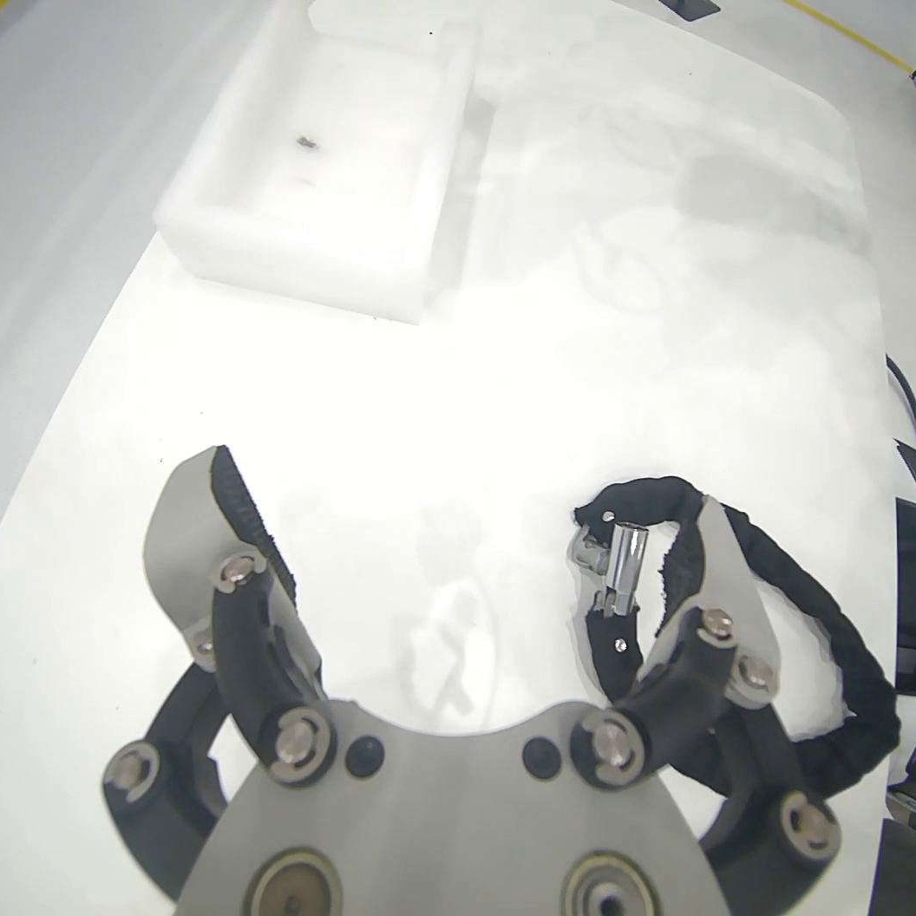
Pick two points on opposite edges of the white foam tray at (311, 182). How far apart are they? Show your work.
Physical size ≈ 15.8 cm
Edge pixels: (205, 122), (448, 176)
Size in the image = √((448 − 205)² + (176 − 122)²) = 249 px
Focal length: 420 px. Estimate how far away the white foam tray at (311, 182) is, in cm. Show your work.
Distance = focal length × physical size ÷ size in the image = 420 × 15.8 ÷ 249 = 26.7 cm
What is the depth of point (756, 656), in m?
0.08
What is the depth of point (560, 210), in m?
0.33
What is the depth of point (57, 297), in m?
0.29
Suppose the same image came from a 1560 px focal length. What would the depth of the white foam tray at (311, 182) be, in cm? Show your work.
Distance = focal length × physical size ÷ size in the image = 1560 × 15.8 ÷ 249 = 99.0 cm
